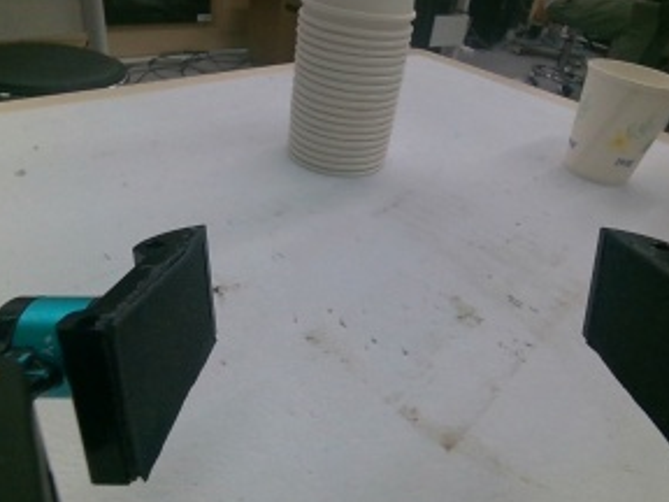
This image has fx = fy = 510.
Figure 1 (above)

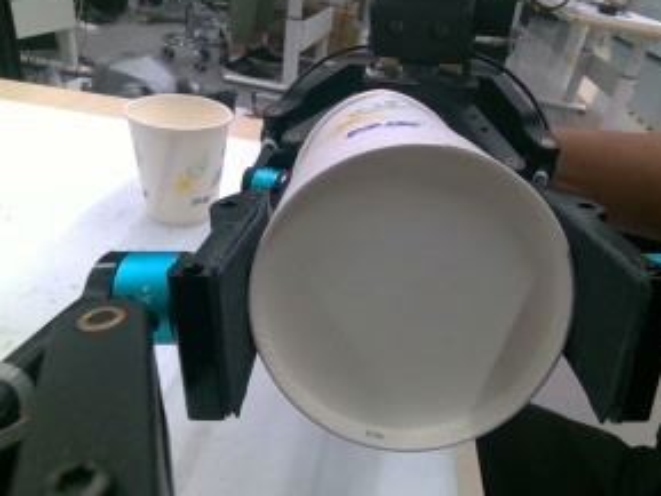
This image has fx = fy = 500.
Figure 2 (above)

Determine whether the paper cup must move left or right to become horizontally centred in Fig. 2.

Right

